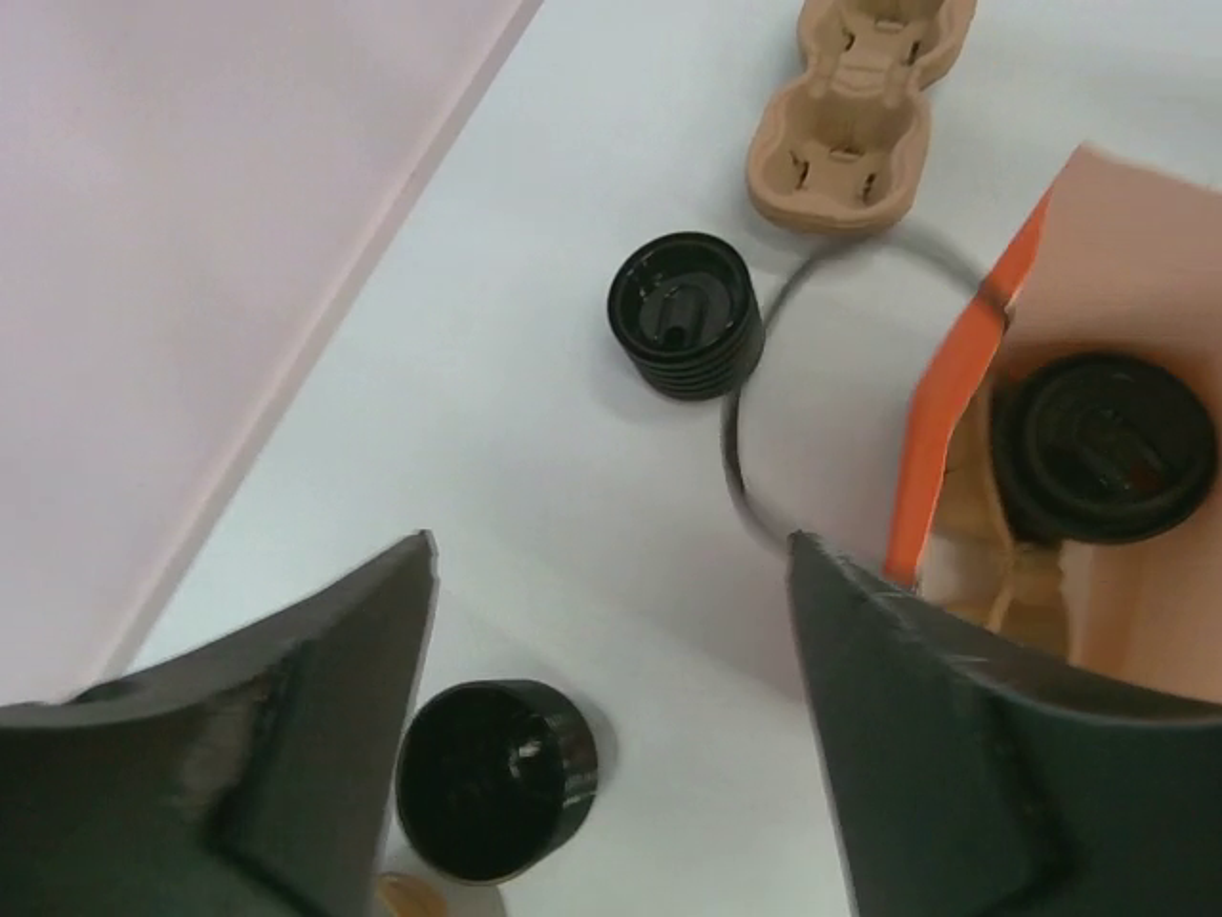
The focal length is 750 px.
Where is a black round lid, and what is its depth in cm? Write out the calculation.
Position in the image: (1104, 444)
Edge pixels: (1105, 354), (1105, 541)
Apparent size = 541 - 354 = 187 px
True size ≈ 8.7 cm
Distance from the camera = focal length × true size / apparent size = 750 × 8.7 / 187 = 34.9 cm
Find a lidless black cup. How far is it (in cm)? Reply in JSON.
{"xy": [499, 755], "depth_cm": 42.0}
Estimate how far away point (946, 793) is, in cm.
8.0
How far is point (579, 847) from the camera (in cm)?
45.6
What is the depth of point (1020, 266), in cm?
23.3
